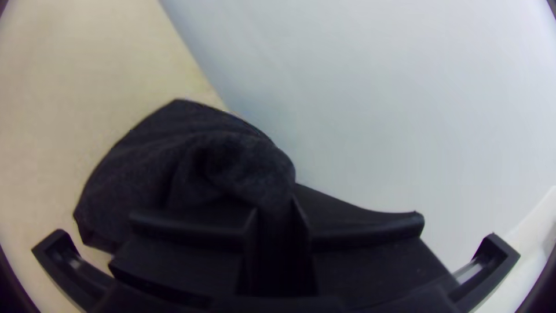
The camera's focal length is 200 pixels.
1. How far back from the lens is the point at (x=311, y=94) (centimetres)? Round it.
Roughly 31 cm.
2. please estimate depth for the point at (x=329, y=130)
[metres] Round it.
Roughly 0.33 m.
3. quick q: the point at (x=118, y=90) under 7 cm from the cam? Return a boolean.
False
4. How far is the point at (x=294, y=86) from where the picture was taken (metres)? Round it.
Roughly 0.31 m.
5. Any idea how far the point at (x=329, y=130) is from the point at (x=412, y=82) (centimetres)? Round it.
Roughly 16 cm.
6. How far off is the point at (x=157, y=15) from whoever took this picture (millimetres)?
Roughly 264 mm.
